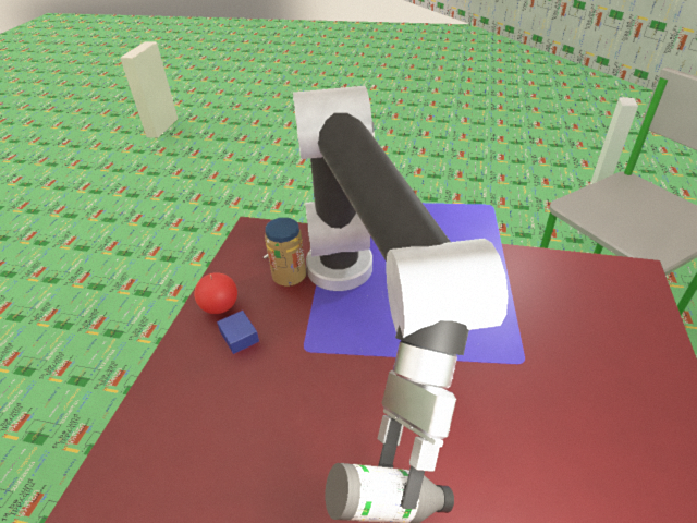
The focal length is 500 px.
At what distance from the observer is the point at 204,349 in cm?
90.5

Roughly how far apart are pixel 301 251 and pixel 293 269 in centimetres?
4.1

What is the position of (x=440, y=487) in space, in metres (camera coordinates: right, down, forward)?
(0.110, 0.270, 0.593)

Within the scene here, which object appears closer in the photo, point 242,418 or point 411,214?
point 411,214

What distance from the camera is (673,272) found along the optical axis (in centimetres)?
211.7

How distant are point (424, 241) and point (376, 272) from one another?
463 millimetres

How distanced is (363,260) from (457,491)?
1.554 feet

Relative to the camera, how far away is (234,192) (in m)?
2.714

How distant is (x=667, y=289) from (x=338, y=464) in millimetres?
786

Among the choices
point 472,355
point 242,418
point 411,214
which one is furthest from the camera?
point 472,355

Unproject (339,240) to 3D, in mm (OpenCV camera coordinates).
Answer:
(-17, -40, 936)

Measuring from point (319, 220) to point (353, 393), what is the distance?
319 mm

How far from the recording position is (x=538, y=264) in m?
1.045

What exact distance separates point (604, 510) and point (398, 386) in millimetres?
351

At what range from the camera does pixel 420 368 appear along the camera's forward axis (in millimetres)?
547

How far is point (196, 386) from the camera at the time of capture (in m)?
0.845

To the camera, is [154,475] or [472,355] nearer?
[154,475]

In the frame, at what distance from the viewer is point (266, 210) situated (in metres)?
2.571

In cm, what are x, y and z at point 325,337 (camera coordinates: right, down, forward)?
(-4.3, 14.0, 91.6)

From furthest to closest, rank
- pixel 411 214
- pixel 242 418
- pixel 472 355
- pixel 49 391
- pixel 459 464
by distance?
pixel 49 391
pixel 472 355
pixel 242 418
pixel 459 464
pixel 411 214

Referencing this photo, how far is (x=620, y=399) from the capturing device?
0.797m

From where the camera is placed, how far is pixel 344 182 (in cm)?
70.0

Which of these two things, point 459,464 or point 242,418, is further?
point 242,418
